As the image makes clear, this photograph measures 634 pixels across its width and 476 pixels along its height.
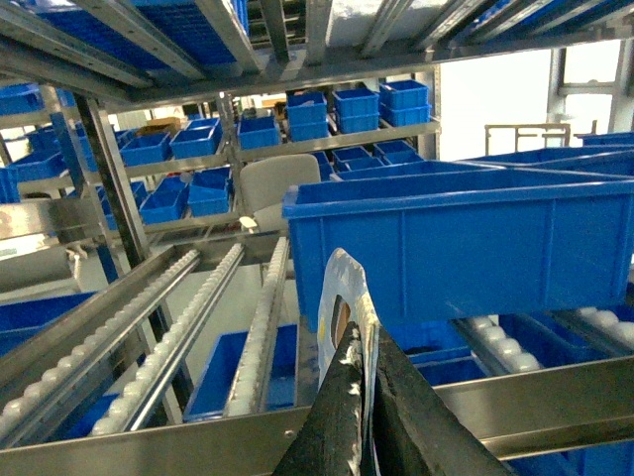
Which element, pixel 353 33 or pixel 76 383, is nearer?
pixel 76 383

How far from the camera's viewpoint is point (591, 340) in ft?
1.713

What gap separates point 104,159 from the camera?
3.316 ft

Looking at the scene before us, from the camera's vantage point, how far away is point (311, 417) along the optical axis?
0.067m

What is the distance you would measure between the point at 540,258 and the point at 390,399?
530 mm

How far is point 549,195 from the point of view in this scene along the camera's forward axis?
493mm

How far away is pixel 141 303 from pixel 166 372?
331 mm

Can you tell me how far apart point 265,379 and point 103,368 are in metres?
0.354

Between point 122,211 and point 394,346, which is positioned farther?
point 122,211

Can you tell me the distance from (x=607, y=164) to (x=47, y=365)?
111.1 centimetres

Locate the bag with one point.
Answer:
(346,292)

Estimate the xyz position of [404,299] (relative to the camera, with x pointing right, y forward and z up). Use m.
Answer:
(0.103, 0.535, -0.072)

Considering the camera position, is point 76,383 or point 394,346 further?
point 76,383

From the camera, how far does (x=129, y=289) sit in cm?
97.2

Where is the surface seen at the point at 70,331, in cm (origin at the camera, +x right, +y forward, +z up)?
(-48.2, 74.3, -16.1)

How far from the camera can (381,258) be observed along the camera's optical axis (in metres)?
0.518

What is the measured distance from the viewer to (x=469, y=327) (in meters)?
0.562

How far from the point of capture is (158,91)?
107.5 centimetres
